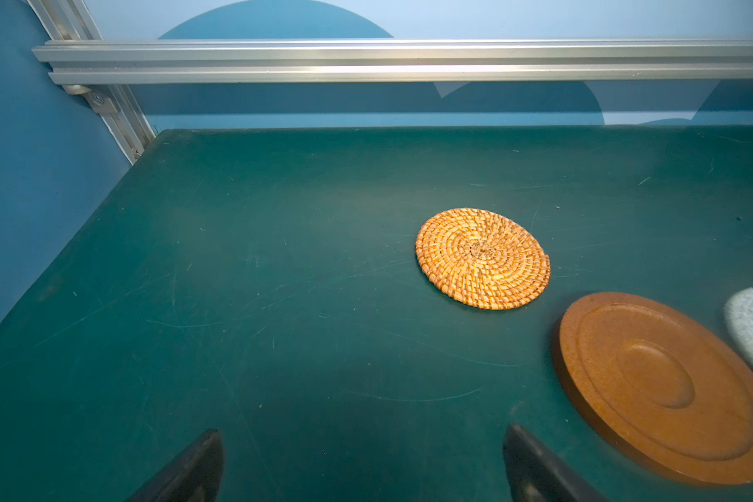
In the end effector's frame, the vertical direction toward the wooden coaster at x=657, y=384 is down.
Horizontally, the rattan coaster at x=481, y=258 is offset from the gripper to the right.
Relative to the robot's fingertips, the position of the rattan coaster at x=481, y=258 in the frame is higher.
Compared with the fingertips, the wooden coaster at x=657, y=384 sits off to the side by 18.0 cm right.
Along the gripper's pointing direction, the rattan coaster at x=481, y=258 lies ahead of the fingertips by 14.9 cm.
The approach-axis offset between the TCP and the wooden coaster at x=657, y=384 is 5.9 cm.
